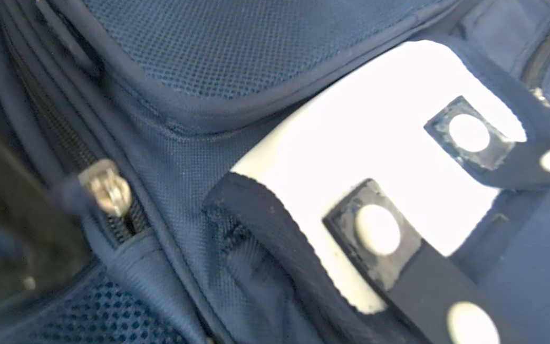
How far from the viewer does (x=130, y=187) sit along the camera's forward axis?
0.337ft

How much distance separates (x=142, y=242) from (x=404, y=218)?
78 mm

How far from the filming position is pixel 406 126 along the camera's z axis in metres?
0.13

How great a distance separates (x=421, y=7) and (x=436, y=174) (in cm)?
8.6

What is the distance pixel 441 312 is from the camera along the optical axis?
105mm

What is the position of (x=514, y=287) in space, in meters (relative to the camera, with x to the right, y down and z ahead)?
(0.073, 0.034, 0.125)

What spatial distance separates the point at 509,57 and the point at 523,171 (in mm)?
103

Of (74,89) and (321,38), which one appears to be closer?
(74,89)

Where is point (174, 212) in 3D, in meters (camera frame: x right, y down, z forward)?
(-0.031, 0.011, 0.103)

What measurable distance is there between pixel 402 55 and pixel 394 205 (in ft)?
0.21

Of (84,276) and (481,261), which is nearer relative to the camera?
(84,276)

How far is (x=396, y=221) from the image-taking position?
111 millimetres

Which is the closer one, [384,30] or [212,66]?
[212,66]

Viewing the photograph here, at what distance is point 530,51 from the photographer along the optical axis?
0.22 meters

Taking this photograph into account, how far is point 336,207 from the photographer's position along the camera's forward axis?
0.11 m

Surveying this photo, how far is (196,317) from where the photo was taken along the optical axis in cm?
9.8

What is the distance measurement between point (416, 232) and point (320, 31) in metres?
0.08

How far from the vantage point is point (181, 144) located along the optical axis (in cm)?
10.9

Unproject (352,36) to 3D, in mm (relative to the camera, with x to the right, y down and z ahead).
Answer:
(29, -50, 147)

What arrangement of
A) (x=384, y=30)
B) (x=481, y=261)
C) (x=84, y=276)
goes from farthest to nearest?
(x=384, y=30) → (x=481, y=261) → (x=84, y=276)

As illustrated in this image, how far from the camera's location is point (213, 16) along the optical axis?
4.96 inches

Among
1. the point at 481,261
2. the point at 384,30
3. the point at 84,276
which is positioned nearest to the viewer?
the point at 84,276

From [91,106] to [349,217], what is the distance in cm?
8.7
